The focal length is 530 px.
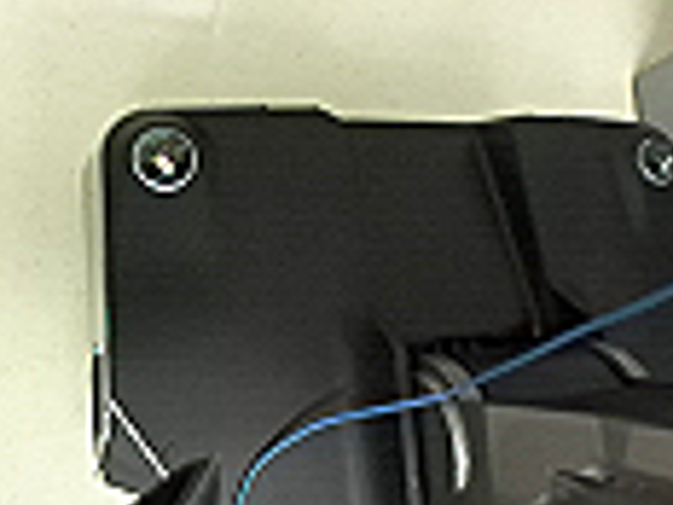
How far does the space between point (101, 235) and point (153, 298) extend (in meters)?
0.067

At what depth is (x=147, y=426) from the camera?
39.6 cm

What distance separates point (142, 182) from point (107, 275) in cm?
8.2

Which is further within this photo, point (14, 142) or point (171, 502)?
point (14, 142)

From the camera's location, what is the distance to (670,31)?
3.579 ft

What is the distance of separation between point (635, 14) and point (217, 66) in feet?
2.708

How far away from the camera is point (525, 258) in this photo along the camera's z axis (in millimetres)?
559

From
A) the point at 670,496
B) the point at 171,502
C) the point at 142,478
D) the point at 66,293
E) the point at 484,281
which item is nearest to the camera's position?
the point at 171,502

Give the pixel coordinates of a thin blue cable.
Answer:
[385, 409]

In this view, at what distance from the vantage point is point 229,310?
43.3 centimetres

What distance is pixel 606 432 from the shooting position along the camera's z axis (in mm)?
287

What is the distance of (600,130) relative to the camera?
612 millimetres

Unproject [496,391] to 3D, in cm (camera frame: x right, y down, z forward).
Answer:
(11.2, 9.9, 38.4)

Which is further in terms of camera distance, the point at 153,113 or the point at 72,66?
the point at 72,66

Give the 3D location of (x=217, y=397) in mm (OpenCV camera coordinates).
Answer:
(-95, 116, 415)

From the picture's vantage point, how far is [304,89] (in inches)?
32.02

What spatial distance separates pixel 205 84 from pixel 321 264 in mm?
428

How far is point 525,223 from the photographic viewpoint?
56.0 cm
